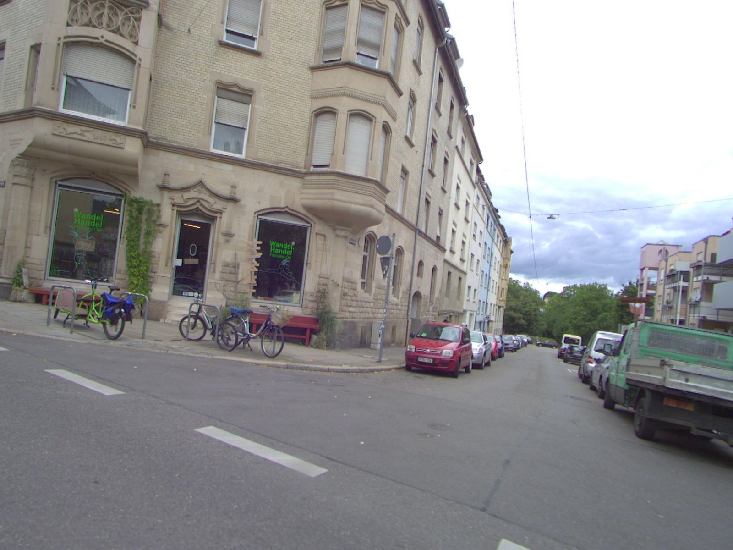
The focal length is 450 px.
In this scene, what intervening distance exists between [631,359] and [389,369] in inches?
225

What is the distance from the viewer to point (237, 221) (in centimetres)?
1414

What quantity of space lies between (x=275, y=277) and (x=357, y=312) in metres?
5.53

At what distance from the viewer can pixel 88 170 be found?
1262cm

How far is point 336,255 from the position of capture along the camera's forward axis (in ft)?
50.1

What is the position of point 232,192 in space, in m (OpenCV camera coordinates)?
(-4.23, -2.49, 14.04)

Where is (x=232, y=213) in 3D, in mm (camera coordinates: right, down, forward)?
(-4198, -1841, 14010)

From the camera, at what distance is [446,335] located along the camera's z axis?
610 inches

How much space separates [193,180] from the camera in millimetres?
13673

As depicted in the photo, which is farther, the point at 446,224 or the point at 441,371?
the point at 446,224

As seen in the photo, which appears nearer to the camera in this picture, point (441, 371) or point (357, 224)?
point (441, 371)

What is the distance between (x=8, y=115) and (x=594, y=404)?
17.3 m

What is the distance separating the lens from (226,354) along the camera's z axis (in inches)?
364

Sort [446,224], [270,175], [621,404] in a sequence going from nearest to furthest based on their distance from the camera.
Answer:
1. [621,404]
2. [270,175]
3. [446,224]

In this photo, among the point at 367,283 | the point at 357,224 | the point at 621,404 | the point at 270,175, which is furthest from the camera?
the point at 367,283

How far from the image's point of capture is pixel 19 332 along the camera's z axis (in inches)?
315

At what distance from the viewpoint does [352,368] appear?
10938mm

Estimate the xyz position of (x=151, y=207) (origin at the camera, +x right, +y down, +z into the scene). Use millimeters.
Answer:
(-6385, -1924, 13143)

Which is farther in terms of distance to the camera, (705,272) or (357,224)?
(705,272)

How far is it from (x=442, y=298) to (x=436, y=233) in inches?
211

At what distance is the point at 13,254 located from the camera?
38.5ft

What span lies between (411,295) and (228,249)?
1143 cm

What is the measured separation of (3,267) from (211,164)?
6.27 m
